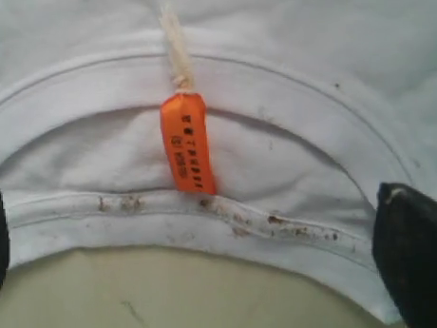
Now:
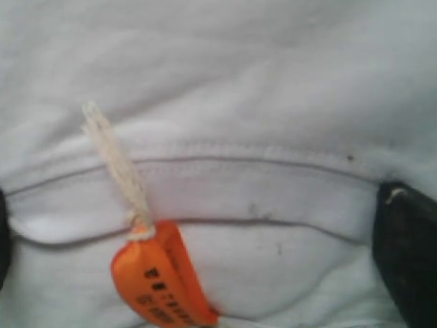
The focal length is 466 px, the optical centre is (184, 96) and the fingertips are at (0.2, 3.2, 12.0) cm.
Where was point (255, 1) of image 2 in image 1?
out of view
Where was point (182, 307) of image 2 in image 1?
[198, 159]
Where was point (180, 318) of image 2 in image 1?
[193, 172]
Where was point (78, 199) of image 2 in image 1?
[140, 76]
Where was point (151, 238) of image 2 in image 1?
[192, 94]
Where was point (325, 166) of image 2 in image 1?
[318, 88]
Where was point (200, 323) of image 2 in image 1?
[204, 189]
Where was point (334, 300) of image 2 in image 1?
[304, 199]
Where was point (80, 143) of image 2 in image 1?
[152, 33]
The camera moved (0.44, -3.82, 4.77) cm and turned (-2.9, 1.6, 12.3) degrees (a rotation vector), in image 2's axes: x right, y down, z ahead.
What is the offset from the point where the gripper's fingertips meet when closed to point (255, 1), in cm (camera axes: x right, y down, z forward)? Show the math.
Match in image 1: out of view, so can't triangulate
Depth ≈ 10.4 cm
Right of the camera = (x - centre x) × depth / focal length = (255 - 184) × 10.4 / 466 = 1.6 cm
Down from the camera = (y - centre y) × depth / focal length = (1 - 96) × 10.4 / 466 = -2.1 cm
Offset = (right, down, depth) - fingertips = (1.6, -2.1, 10.4) - (0.2, 3.2, 12.0) = (1.4, -5.3, -1.6) cm
Would closing now pinch that exact spot? no
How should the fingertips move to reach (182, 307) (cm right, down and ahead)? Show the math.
Match in image 1: (198, 159)
Lens distortion: small
Without the rotation = (198, 159) rotated by (2.9, -1.6, -12.3) degrees = (196, 132)
Disparity in y = 132 - 307 = -175 px
Pixels from centre = 132 - 96 = 36 px
Depth = (focal length × move down - pixels from centre × move ahead) / disparity = (466 × (-3.82) - 36 × 4.77) / (-175) = (-1780.12 - 171.72) / (-175) = -1951.84 / (-175) = 11.2 cm
Right of the camera = (x - centre x) × depth / focal length = (182 - 184) × 11.2 / 466 = 0.0 cm
Down from the camera = (y - centre y) × depth / focal length = (307 - 96) × 11.2 / 466 = 5.1 cm
Offset = (right, down, depth) - fingertips = (0.0, 5.1, 11.2) - (0.2, 3.2, 12.0) = (-0.2, 1.9, -0.8) cm
Would closing now pinch that exact spot? maybe
